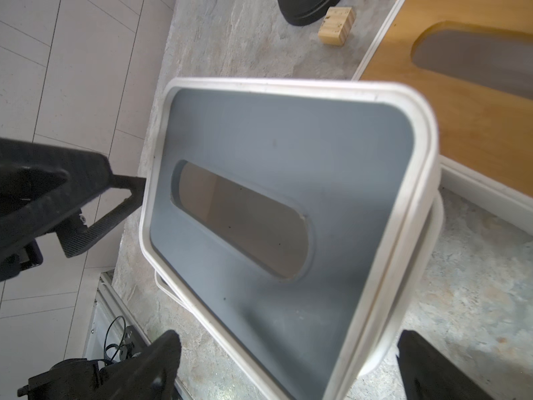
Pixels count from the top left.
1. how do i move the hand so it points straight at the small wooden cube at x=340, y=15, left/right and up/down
right by 5.4 cm; up by 15.9 cm
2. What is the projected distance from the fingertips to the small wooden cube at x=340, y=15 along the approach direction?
~25.1 cm
